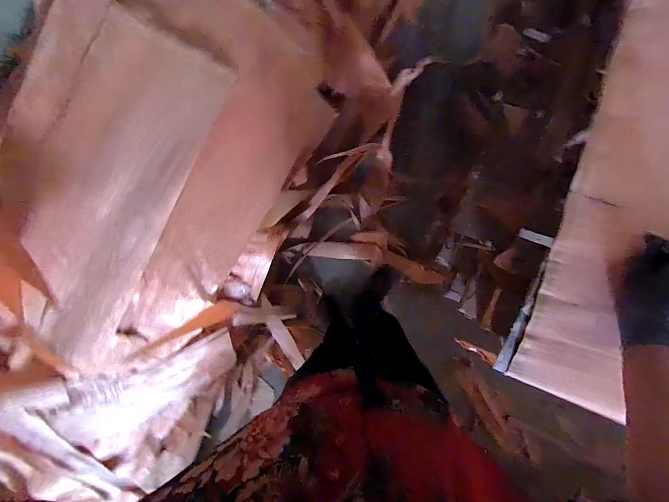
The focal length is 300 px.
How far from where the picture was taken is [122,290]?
74.4 centimetres

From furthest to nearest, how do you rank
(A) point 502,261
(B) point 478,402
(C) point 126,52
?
(B) point 478,402 → (C) point 126,52 → (A) point 502,261

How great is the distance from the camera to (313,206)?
109.9cm

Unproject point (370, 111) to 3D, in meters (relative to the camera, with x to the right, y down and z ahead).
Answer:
(0.134, -0.517, 1.111)

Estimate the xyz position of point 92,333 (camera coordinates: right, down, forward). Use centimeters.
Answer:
(-60.1, 20.5, 74.4)

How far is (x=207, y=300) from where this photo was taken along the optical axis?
825mm

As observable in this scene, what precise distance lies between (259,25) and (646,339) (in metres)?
0.98

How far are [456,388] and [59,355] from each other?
1.28 m

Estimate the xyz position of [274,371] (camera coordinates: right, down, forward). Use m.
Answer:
(-0.250, 0.506, 1.260)

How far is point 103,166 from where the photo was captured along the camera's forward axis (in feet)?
2.48

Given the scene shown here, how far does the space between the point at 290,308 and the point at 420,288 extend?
0.54 m

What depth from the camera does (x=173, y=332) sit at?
80.7 centimetres

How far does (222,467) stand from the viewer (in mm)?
253

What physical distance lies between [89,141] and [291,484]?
91.1 cm

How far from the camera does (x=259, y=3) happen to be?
30.55 inches

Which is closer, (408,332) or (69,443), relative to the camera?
(69,443)

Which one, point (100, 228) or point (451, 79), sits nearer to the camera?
point (100, 228)

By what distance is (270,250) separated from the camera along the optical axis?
91.6cm

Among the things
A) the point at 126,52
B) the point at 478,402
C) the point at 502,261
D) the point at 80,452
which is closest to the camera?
the point at 502,261

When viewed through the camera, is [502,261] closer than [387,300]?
Yes

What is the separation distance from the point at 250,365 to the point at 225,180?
839 millimetres

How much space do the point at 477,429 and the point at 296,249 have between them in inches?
39.93

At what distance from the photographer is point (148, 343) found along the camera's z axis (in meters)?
0.78
